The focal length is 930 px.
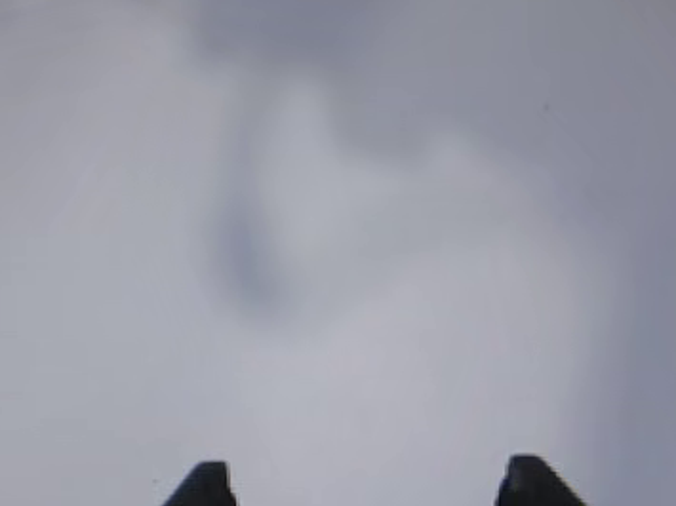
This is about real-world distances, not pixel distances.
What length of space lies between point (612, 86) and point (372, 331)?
8.7cm

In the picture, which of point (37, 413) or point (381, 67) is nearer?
point (381, 67)

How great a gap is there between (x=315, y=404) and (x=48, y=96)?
10.5 centimetres

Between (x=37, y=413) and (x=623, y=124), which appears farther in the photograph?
(x=37, y=413)

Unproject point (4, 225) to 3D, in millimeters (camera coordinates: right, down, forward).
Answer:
(-87, -7, 250)

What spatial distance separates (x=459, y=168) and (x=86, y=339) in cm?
11.0

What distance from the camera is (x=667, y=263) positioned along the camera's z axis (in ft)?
0.77

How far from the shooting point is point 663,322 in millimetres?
239

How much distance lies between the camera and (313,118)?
23.8 centimetres

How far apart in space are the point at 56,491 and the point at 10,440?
0.063 feet

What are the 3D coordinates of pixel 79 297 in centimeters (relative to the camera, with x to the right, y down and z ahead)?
(-6.9, 1.2, 25.2)

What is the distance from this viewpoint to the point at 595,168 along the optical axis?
234 mm

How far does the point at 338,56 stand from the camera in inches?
9.24

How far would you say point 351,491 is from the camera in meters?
0.26

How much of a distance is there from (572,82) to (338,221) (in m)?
0.07

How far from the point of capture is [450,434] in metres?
0.25

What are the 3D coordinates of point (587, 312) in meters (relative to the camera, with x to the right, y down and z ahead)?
(0.065, 0.016, 0.240)

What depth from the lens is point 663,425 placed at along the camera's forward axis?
0.24m

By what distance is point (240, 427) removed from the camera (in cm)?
25.4

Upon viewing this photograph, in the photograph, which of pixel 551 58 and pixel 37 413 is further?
pixel 37 413
